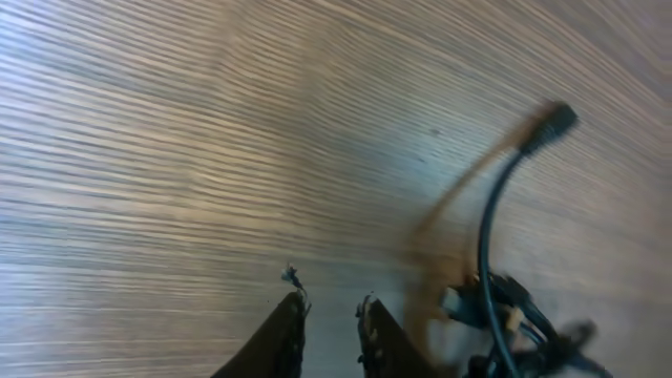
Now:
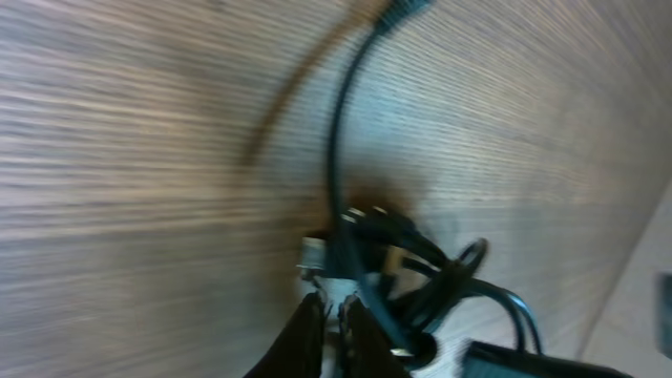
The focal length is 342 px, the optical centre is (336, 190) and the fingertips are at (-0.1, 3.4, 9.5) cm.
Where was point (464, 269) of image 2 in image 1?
[572, 344]
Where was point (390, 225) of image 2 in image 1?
[513, 291]
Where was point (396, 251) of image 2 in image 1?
[516, 314]
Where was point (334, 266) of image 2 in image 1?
[469, 314]
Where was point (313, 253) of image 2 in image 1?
[450, 300]
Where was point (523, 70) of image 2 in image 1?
[627, 179]
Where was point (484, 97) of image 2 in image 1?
[592, 198]
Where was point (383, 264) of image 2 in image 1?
[507, 322]
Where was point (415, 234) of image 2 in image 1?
[531, 305]
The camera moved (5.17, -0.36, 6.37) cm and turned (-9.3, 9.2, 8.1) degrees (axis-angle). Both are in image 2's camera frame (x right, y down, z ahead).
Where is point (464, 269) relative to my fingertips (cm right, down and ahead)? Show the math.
Same point in image 1: (572, 344)
Lens distortion: small, but there's too little parallax to triangulate reliably
Depth by eye ≈ 17.1 cm
Right of the camera = (x - centre x) × depth / focal length = (464 - 336) × 17.1 / 342 = 6.4 cm
Down from the camera = (y - centre y) × depth / focal length = (269 - 190) × 17.1 / 342 = 4.0 cm
Offset = (right, down, depth) - fingertips = (6.4, 4.0, 17.1) - (-0.1, 3.4, 9.5) = (6.5, 0.6, 7.6) cm
Between the fingers? no
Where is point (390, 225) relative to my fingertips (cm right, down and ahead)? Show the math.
Same point in image 1: (513, 291)
Lens distortion: small
Corrected for the turn = (513, 291) rotated by (9.3, -9.2, -8.1) degrees = (452, 209)
Parallax in x = 452 - 390 = 62 px
Pixels from centre = 452 - 336 = 116 px
Depth = (focal length × move right - pixels from centre × move ahead) / parallax = (342 × 5.17 - 116 × 6.37) / 62 = (1768.14 - 738.92) / 62 = 1029.22 / 62 = 16.6 cm
Right of the camera = (x - centre x) × depth / focal length = (390 - 336) × 16.6 / 342 = 2.6 cm
Down from the camera = (y - centre y) × depth / focal length = (225 - 190) × 16.6 / 342 = 1.7 cm
Offset = (right, down, depth) - fingertips = (2.6, 1.7, 16.6) - (-0.1, 3.4, 9.5) = (2.7, -1.7, 7.1) cm
Between the fingers? no
